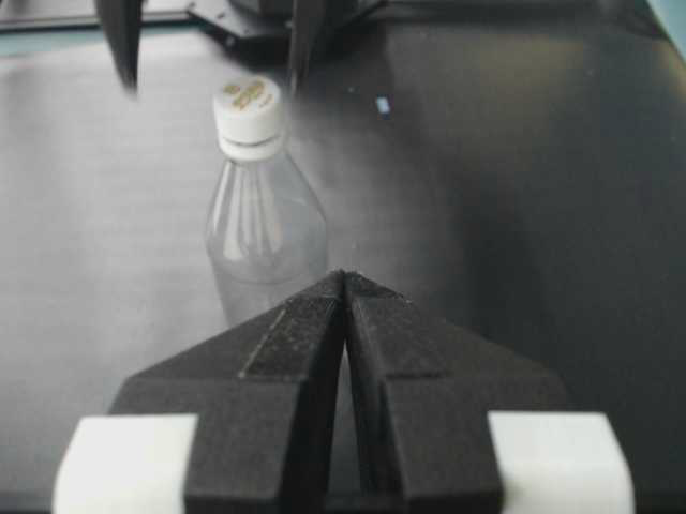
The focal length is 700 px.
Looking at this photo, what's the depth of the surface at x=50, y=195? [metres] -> around 0.553 metres
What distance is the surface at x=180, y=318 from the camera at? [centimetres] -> around 47.8 centimetres
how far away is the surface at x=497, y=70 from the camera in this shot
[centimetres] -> around 62.1 centimetres
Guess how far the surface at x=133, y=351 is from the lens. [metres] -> around 0.464 metres
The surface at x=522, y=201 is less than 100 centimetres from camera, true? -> yes
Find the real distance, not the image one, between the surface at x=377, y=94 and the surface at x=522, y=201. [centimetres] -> around 16.8 centimetres
